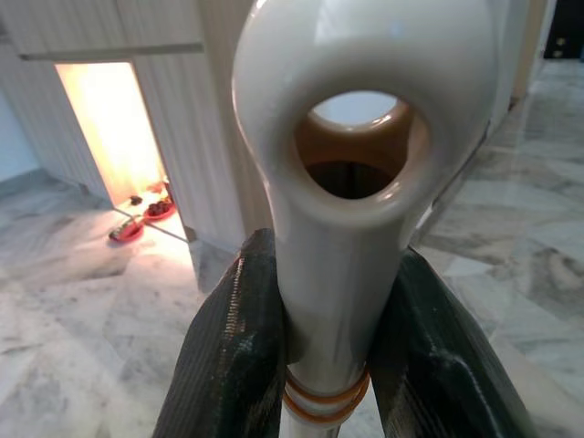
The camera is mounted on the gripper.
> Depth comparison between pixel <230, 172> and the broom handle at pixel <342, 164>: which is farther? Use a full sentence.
Of pixel <230, 172> and the broom handle at pixel <342, 164>, the more distant from the viewpoint is pixel <230, 172>.
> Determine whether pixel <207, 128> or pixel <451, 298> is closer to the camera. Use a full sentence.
Of pixel <207, 128> and pixel <451, 298>, the lower depth value goes to pixel <451, 298>.
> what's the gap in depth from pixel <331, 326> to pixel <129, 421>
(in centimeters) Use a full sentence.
Compared with pixel <331, 326>, pixel <129, 421> is farther from the lens by 82.4 cm.
